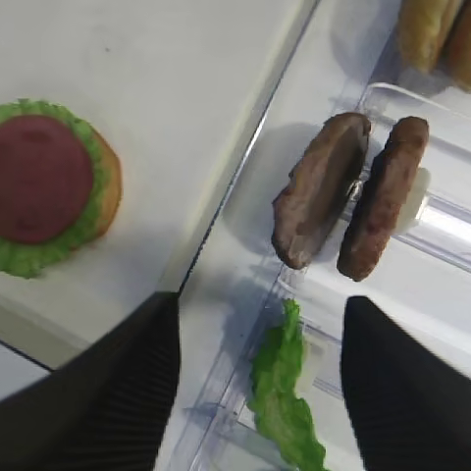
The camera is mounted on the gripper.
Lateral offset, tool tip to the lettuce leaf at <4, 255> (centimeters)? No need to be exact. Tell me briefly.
Roughly 17 cm to the left.

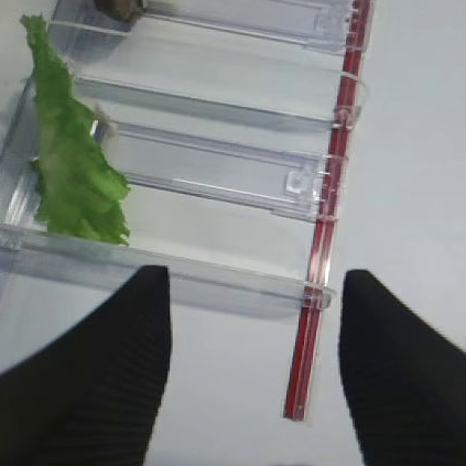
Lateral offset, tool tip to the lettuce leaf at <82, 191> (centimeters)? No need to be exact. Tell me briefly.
Roughly 8 cm to the left.

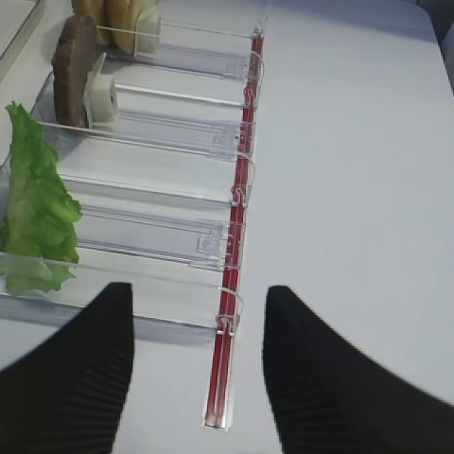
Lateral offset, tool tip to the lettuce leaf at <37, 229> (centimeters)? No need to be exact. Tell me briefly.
Roughly 10 cm to the left.

